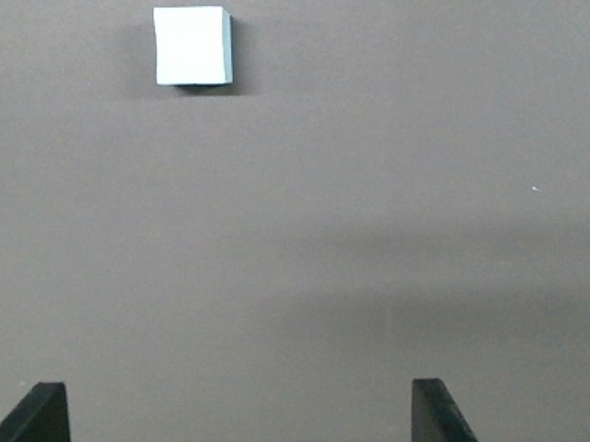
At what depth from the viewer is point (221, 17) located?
1.553 ft

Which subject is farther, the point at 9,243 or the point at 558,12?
the point at 9,243

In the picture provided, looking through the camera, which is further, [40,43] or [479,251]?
[479,251]

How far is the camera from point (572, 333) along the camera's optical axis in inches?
23.41

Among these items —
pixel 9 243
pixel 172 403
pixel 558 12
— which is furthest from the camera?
pixel 172 403

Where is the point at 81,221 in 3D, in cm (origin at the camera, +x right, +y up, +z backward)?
(-20.7, 0.0, -56.5)

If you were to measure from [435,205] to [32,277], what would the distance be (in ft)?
1.311

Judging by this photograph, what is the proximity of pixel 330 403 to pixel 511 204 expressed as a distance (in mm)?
268

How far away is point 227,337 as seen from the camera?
594 millimetres

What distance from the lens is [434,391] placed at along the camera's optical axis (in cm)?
14.2

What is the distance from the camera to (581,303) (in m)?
0.587

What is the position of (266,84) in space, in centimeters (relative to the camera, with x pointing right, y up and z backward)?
(-2.6, 12.6, -53.7)

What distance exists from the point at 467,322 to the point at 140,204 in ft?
1.117

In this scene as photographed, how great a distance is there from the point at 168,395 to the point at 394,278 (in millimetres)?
260

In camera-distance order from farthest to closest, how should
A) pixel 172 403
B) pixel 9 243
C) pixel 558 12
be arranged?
1. pixel 172 403
2. pixel 9 243
3. pixel 558 12

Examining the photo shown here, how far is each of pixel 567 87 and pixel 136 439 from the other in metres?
0.551

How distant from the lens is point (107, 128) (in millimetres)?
545

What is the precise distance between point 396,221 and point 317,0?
0.217m

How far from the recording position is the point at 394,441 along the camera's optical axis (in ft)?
2.039

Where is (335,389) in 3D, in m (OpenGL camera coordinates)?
(0.040, -0.171, -0.607)

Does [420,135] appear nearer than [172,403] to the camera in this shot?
Yes

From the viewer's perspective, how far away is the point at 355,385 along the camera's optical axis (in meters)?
0.606

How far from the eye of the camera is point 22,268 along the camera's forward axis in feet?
1.889
